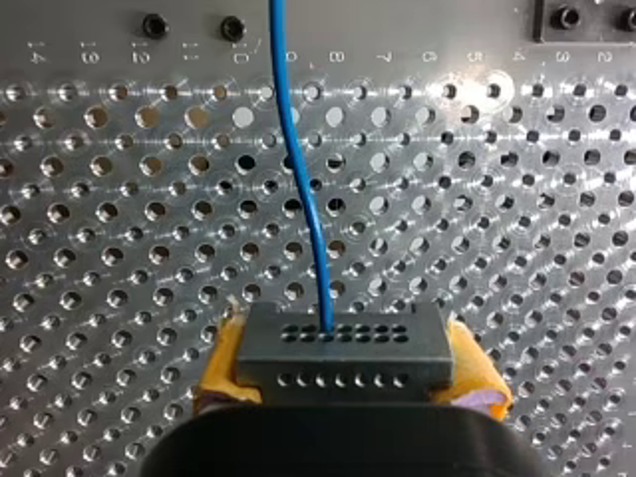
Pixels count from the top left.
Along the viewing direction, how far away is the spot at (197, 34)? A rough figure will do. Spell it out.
twenty-five centimetres
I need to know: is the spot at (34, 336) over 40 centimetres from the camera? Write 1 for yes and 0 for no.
0
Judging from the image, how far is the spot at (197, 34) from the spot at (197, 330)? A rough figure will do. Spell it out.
thirteen centimetres
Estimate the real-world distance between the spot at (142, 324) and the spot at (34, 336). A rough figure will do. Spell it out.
five centimetres
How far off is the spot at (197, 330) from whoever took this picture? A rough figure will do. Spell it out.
twenty-eight centimetres
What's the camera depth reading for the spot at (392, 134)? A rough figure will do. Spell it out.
twenty-seven centimetres
